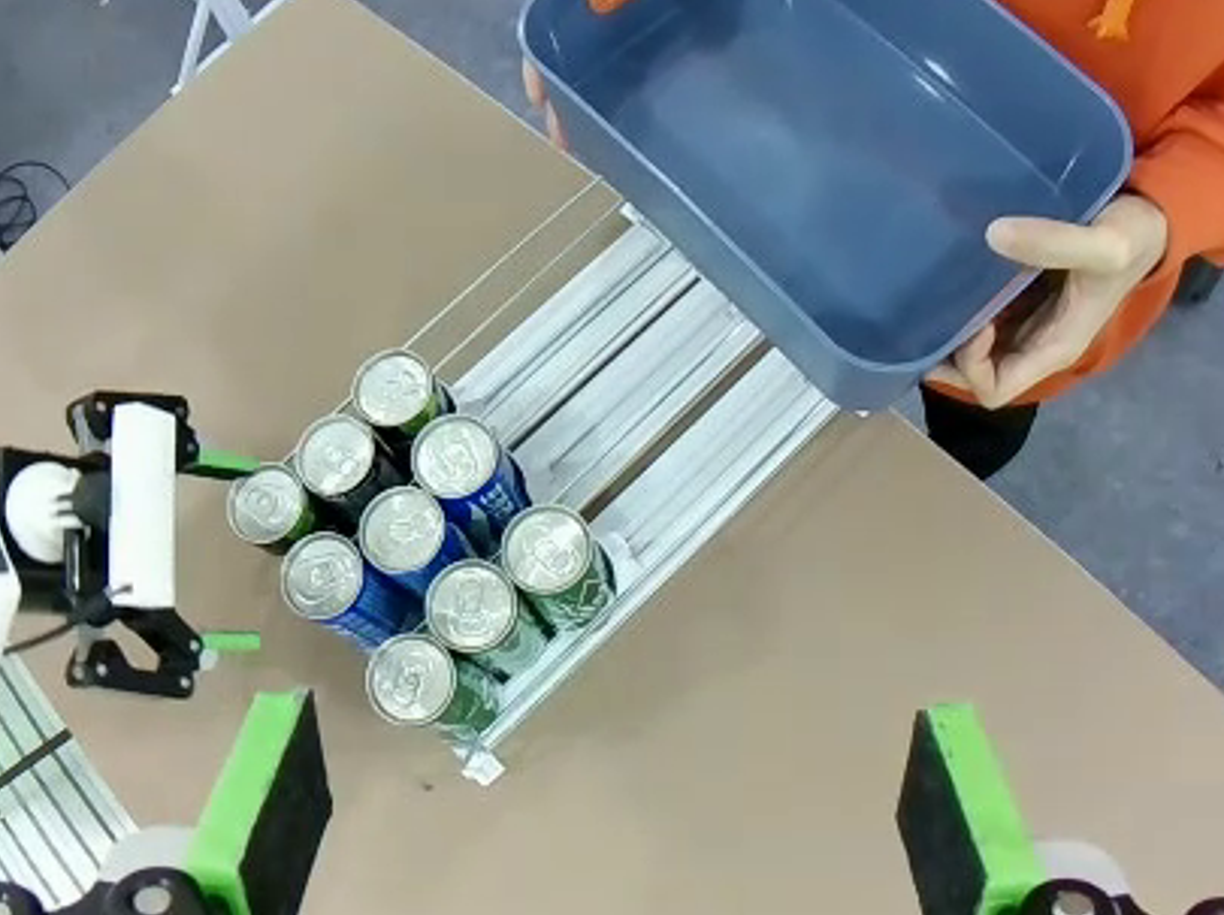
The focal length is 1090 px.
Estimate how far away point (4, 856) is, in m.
0.839
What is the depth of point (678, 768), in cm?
68.3
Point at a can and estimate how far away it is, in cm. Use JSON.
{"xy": [482, 620], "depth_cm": 58.9}
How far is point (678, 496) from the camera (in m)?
0.739
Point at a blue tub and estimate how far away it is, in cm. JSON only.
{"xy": [802, 95], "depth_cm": 60.8}
